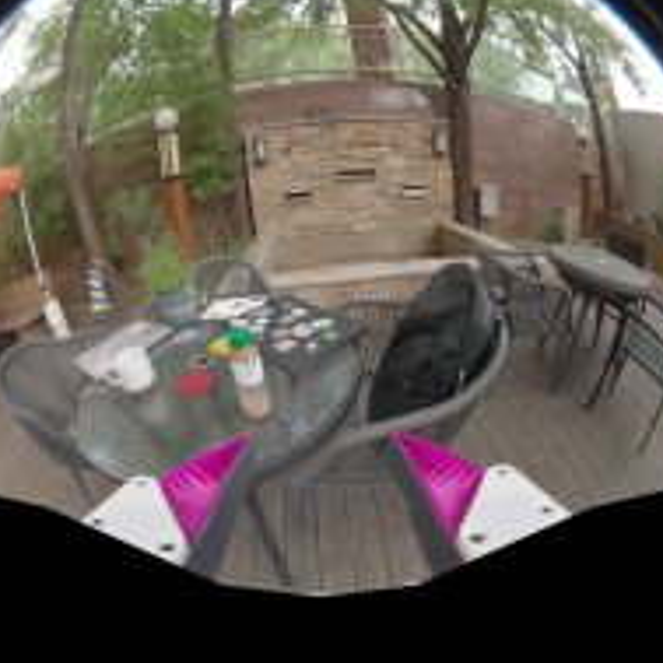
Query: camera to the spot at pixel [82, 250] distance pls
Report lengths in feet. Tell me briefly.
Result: Roughly 9.8 feet from the viewpoint.
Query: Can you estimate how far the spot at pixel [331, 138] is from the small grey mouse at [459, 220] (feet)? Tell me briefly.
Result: There isn't a small grey mouse in this view.
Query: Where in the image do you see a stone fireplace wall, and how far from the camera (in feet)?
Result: [342, 166], 10.7 feet
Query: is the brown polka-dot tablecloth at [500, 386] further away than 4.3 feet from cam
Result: I can't spot any brown polka-dot tablecloth.
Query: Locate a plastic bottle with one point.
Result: [247, 377]
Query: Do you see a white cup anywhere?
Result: Yes
